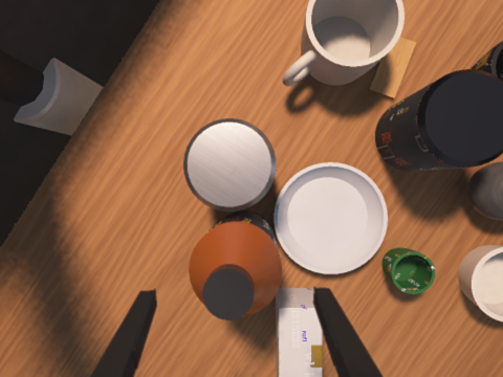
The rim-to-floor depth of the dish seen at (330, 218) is 16 mm.
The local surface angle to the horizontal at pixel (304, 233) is 0 degrees.
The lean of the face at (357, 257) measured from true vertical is 36 degrees.
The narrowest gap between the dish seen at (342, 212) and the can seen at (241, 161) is 14 mm.
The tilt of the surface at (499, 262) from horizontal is 0 degrees.
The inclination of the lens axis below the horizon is 88 degrees.
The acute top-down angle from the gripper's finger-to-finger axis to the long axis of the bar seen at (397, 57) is 68 degrees.
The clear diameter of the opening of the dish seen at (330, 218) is 106 mm.
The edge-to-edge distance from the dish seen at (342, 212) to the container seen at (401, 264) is 14 mm.
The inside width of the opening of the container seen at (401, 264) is 35 mm.
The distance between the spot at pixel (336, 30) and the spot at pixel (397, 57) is 68 mm.
